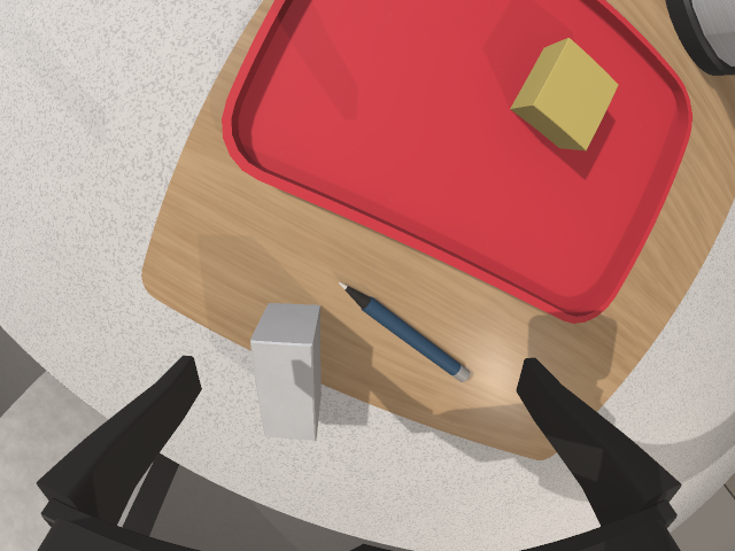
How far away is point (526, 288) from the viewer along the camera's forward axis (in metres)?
0.185

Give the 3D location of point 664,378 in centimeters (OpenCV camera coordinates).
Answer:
(27.2, 9.4, 22.9)

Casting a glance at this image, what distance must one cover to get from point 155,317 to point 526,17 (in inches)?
10.59

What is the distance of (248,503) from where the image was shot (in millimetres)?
1230

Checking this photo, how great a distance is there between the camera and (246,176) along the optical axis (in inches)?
6.31

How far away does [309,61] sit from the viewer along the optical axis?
0.456ft

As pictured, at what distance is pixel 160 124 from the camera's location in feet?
0.484

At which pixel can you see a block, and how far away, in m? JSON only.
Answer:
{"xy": [565, 95], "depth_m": 0.124}

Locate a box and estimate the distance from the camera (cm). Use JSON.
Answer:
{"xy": [288, 370], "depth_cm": 15.4}

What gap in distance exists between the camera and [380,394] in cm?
21.1

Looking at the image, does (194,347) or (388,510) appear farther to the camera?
(388,510)

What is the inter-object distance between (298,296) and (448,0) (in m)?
0.172

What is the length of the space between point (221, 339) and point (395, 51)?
0.182 metres

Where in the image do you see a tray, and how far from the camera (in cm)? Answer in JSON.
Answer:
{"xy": [456, 141], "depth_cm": 15.5}

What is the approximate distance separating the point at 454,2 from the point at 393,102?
0.062 meters

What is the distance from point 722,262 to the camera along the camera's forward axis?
0.620ft

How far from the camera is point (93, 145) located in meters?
0.147

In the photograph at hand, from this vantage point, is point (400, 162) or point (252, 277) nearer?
point (400, 162)

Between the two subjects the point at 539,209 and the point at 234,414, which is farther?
the point at 234,414

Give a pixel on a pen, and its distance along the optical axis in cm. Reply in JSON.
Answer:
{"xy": [408, 333], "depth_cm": 18.5}

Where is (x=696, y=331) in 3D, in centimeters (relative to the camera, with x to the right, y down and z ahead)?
(29.6, 5.0, 21.3)
